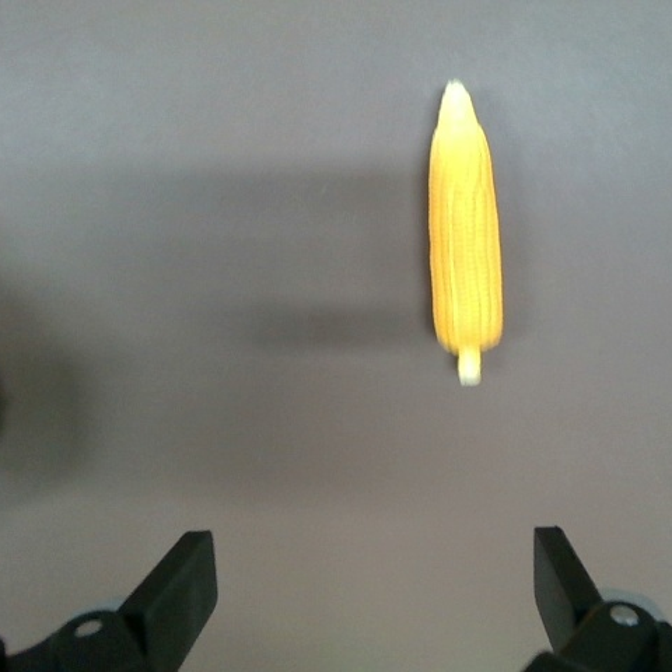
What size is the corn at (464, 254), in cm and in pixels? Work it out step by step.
Physical size ≈ 21.3 cm
Endpoints: (459, 81), (469, 383)
Size in pixels = √((469 - 459)² + (383 - 81)²) = 302 px
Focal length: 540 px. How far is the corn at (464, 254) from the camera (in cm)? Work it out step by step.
Distance = focal length · physical size / size in pixels = 540 · 21.3 / 302 = 38.1 cm
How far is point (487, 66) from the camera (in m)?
0.364
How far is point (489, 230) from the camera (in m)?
0.362
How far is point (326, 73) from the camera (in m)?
0.373
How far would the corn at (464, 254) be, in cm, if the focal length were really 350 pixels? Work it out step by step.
Distance = focal length · physical size / size in pixels = 350 · 21.3 / 302 = 24.7 cm
